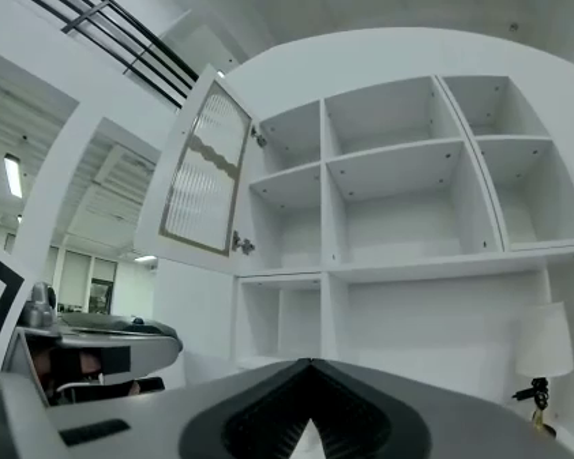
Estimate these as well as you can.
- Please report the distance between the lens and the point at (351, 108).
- 0.487 m.
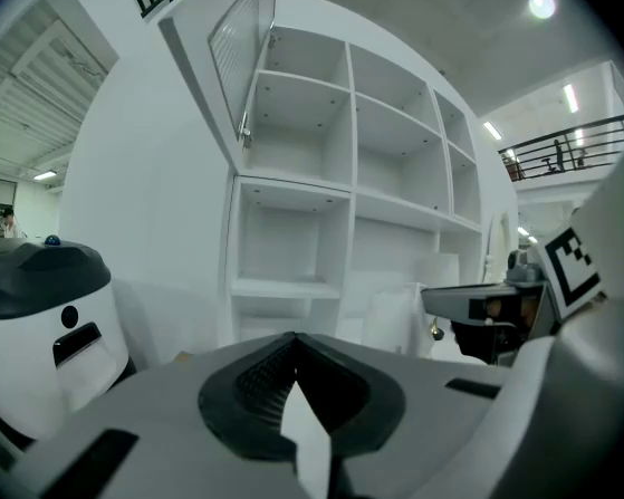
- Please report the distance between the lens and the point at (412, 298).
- 0.158 m.
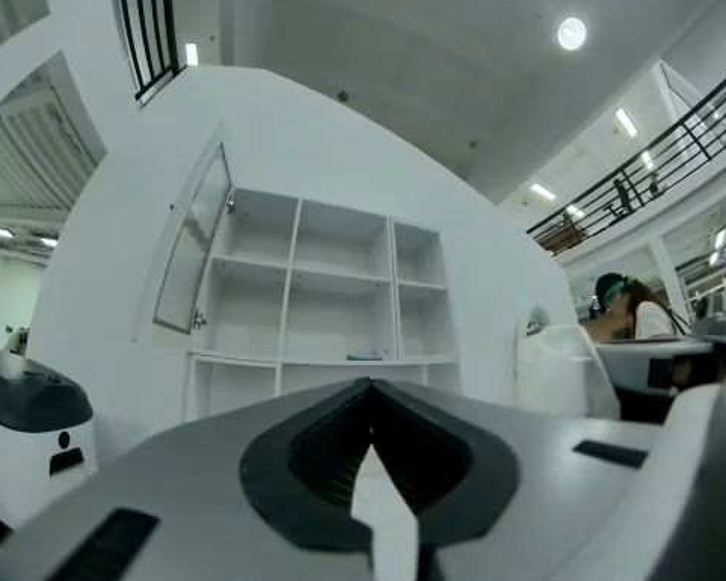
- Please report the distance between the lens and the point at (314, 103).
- 1.526 m.
